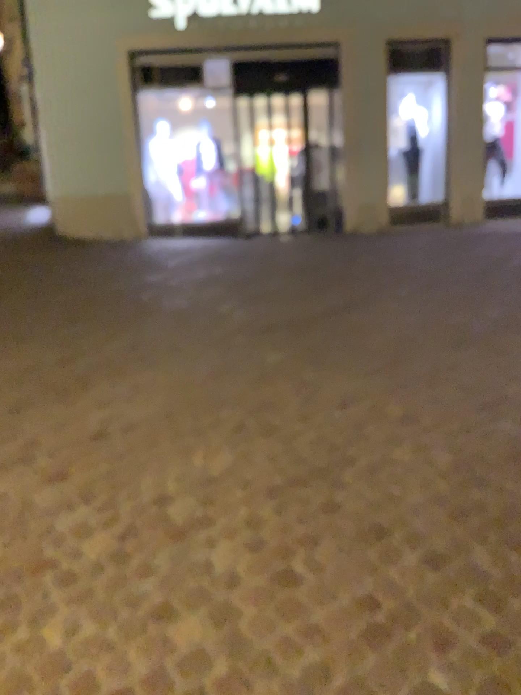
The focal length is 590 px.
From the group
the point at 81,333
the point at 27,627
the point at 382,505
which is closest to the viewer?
the point at 27,627

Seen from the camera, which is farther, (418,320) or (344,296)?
(344,296)

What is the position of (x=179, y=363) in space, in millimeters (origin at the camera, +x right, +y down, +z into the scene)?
(-483, 144, 3576)

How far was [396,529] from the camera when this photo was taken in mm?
2098

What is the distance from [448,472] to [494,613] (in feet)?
2.47

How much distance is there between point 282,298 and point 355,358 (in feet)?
4.50

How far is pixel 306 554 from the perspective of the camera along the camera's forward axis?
1.98 m

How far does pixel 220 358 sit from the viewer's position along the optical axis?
12.0ft

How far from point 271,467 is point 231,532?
1.50 ft

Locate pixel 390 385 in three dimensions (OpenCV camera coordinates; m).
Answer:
(0.72, 0.25, 3.26)

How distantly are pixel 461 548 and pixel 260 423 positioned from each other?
1.13 metres

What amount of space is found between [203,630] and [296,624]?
0.26m

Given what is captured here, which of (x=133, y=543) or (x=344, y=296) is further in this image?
(x=344, y=296)

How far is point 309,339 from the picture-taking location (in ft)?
12.9

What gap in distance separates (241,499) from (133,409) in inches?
37.9

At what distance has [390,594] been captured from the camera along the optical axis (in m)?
1.81

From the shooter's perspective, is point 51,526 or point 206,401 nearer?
point 51,526

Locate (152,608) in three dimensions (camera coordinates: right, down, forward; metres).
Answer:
(-0.32, 0.79, 1.75)

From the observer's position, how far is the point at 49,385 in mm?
3312

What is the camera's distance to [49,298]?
195 inches

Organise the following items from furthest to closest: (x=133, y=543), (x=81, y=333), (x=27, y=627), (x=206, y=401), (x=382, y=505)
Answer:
1. (x=81, y=333)
2. (x=206, y=401)
3. (x=382, y=505)
4. (x=133, y=543)
5. (x=27, y=627)

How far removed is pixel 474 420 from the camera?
2869 mm

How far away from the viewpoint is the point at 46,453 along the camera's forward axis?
2.62 meters
